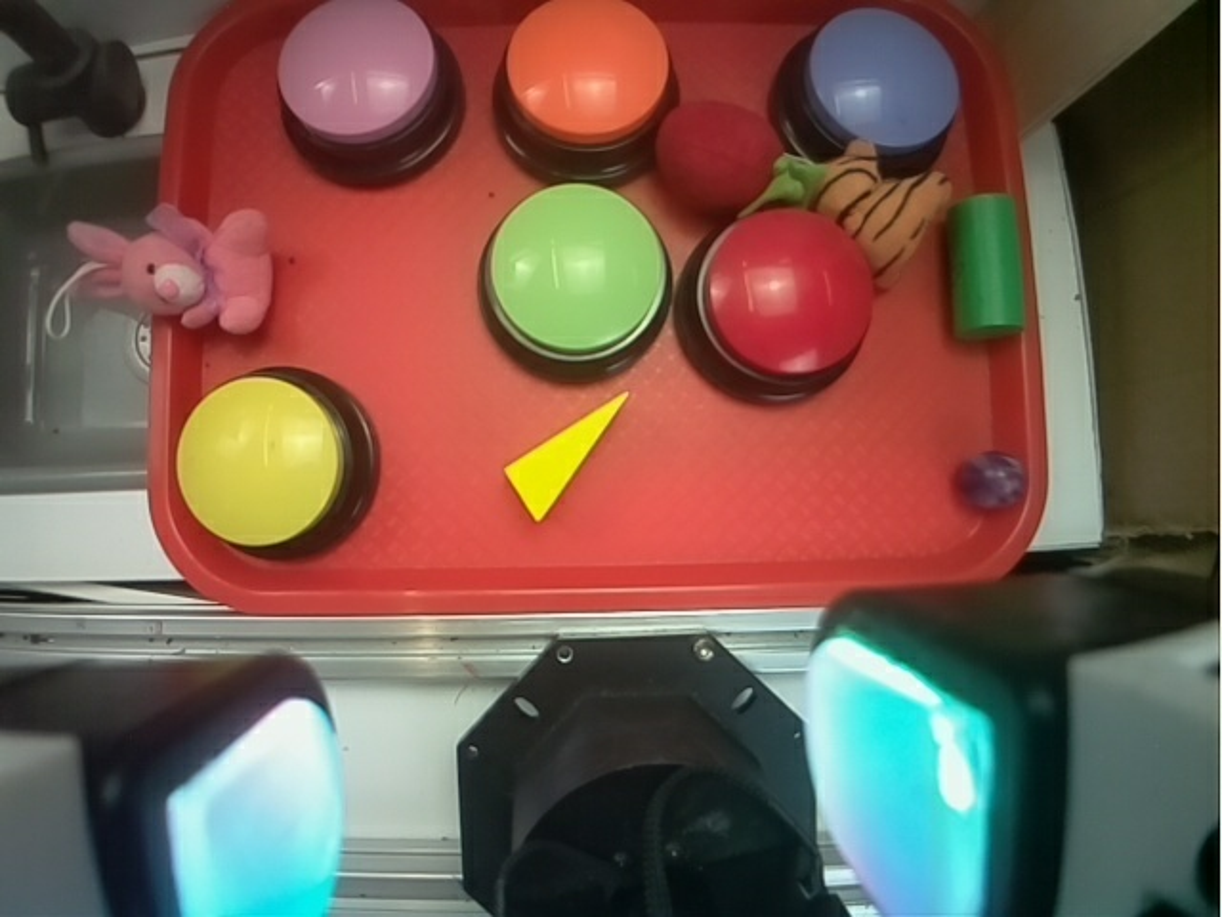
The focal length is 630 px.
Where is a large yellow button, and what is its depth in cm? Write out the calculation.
Position in the image: (260, 447)
Endpoints: (260, 377), (260, 547)
Size in the image = 547 - 377 = 170 px
True size ≈ 7.0 cm
Depth = focal length * true size / size in the image = 630 * 7.0 / 170 = 25.9 cm
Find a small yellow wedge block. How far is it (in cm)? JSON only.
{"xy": [541, 476], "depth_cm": 27.6}
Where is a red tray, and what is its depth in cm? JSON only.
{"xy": [711, 501], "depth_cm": 28.7}
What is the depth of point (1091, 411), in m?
0.305
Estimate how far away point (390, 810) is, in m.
0.281
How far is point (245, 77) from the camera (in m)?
0.296
